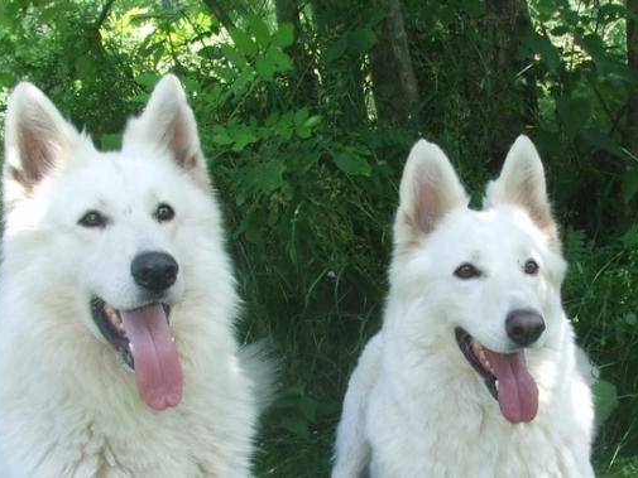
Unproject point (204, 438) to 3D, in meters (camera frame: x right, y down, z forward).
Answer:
(-0.38, 0.66, 2.88)

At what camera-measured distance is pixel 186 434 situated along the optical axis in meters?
2.86

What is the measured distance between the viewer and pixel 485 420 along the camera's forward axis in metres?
3.30

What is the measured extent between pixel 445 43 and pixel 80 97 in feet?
6.99

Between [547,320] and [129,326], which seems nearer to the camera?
[129,326]

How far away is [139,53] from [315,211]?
1644mm

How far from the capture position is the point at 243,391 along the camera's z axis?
10.1 feet

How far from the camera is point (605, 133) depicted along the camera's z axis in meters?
5.06

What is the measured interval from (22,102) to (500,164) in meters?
3.12

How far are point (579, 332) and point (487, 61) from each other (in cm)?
162

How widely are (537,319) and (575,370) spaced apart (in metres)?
0.67

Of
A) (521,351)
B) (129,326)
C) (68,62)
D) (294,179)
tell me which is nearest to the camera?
(129,326)

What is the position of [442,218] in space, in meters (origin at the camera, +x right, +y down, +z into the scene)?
(0.50, -0.08, 3.56)

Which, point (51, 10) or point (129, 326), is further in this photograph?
point (51, 10)

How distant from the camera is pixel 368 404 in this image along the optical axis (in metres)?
3.72

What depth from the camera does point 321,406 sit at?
436cm

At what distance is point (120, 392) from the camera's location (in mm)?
2784

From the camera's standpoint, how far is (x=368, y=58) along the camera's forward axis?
16.1 ft

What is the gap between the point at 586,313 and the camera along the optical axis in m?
4.34

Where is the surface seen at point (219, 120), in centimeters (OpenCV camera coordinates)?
(-49, -58, 426)

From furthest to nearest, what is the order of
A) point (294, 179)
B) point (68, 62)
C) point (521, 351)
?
point (68, 62) > point (294, 179) > point (521, 351)

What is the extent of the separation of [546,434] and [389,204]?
172 centimetres

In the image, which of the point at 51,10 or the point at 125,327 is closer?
the point at 125,327
